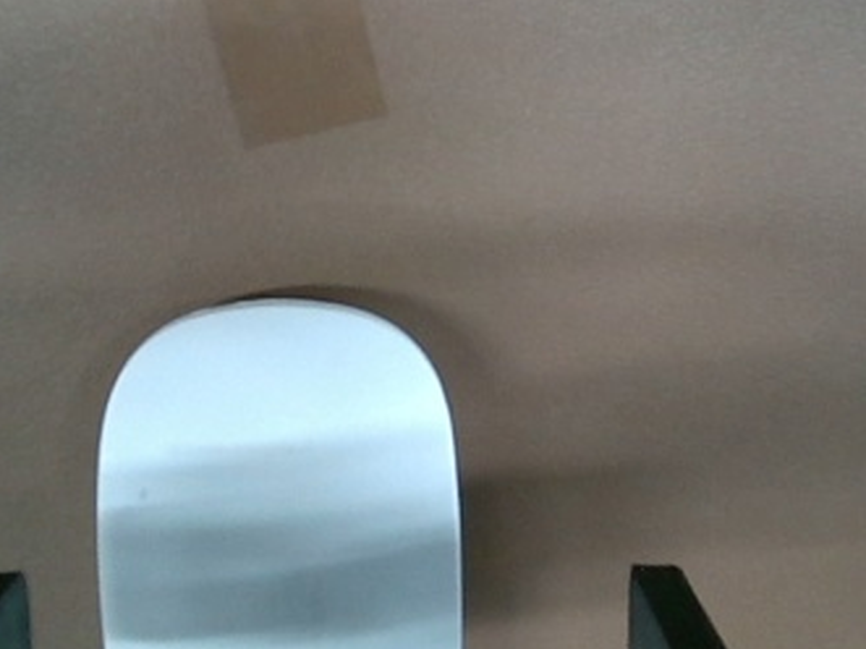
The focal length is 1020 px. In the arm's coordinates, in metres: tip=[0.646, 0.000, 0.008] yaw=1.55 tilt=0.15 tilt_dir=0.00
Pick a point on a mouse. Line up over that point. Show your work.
Mouse: at (281, 577)
Going straight down, the gripper lands at: (334, 588)
Gap right in the picture ≈ -0.008 m
Gap up in the picture ≈ 0.003 m
Picture right, in the arm's axes = (cos(yaw), sin(yaw)) = (cos(1.55), sin(1.55)) = (0.021, 1.000)
Picture up, in the arm's axes = (-sin(yaw), cos(yaw)) = (-1.000, 0.021)
Move = gap right × picture right + gap up × picture up = -0.008 × (0.021, 1.000) + 0.003 × (-1.000, 0.021) = (-0.003, -0.008) m
Goal = tip + move = (0.646, 0.000) + (-0.003, -0.008) = (0.643, -0.008) m
Length of the move = √((-0.003)² + (-0.008)²) = 0.009 m
Lined up to begin with (within 0.02 m)? 0.009 < 0.02, so yes
